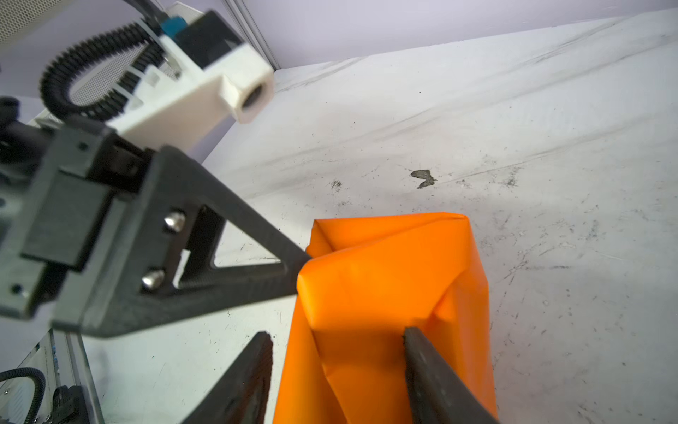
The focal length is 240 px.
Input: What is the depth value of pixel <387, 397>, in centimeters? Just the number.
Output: 8.9
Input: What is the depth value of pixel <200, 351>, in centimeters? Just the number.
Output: 30.0
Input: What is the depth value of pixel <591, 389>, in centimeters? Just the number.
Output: 15.8
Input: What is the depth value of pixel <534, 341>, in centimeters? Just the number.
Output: 18.0
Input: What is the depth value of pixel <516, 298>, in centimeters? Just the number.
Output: 19.8
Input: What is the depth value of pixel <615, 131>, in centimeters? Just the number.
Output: 23.2
